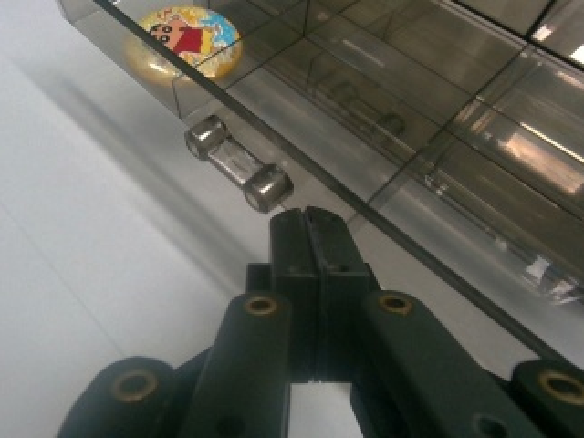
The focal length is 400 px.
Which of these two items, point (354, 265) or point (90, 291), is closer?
point (354, 265)

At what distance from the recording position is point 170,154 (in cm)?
17.0

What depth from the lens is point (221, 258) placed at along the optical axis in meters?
0.148

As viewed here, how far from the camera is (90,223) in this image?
147mm

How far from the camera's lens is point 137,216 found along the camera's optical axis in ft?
0.497

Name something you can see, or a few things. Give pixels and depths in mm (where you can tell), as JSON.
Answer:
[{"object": "round cartoon badge", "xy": [183, 39], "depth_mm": 148}, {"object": "small glass fuse", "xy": [238, 165]}]

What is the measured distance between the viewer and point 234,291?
14.1 cm

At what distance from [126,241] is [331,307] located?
9.9cm

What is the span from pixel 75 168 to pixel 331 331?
0.134 metres

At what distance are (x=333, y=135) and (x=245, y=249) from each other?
7.3 centimetres

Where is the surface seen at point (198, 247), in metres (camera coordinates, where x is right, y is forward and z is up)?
(-0.036, 0.149, -0.011)

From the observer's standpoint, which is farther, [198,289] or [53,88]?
[53,88]

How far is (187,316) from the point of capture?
0.135m

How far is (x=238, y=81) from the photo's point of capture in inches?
7.83

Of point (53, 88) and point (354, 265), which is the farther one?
point (53, 88)

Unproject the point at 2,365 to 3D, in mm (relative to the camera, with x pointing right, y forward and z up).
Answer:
(-90, 118, -46)

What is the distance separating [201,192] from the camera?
0.530 feet

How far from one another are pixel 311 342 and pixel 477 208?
4.84 inches
